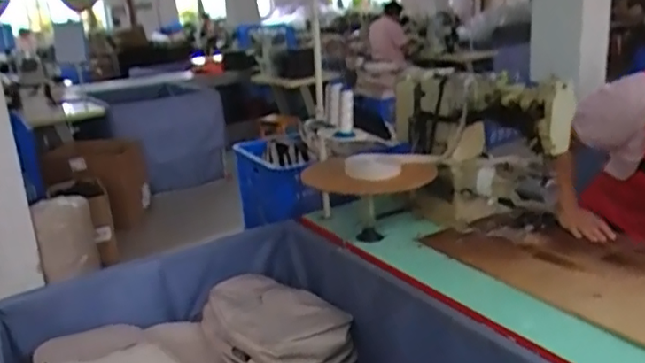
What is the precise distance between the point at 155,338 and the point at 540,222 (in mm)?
1044

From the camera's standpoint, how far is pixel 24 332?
59.46 inches

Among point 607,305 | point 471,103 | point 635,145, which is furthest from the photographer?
point 471,103

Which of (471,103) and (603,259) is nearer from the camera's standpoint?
(603,259)

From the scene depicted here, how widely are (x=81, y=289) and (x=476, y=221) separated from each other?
1.04 meters

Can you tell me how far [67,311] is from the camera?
5.020 feet

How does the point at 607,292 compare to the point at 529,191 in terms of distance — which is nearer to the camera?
the point at 607,292

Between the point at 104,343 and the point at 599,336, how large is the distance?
1.14 metres

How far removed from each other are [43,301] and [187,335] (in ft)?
1.20

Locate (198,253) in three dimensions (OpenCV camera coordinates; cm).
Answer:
(-34.0, 19.8, 161.0)

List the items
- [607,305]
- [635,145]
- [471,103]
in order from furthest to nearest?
[471,103] > [635,145] > [607,305]

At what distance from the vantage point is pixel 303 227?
1.65 metres

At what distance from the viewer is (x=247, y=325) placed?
4.794ft

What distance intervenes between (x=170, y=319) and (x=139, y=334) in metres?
0.12

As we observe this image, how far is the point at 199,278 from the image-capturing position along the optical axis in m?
1.64

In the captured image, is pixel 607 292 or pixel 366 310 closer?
pixel 607 292

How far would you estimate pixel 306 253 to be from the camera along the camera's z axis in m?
1.64

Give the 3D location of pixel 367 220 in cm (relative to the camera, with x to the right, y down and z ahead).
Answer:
(11.8, 10.4, 154.5)

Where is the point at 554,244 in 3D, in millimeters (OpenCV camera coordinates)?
(560, 153, 1417)

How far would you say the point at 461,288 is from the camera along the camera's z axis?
55.57 inches

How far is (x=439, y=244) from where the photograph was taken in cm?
145.8

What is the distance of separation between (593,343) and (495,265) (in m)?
0.26

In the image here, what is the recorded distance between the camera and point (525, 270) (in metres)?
1.35
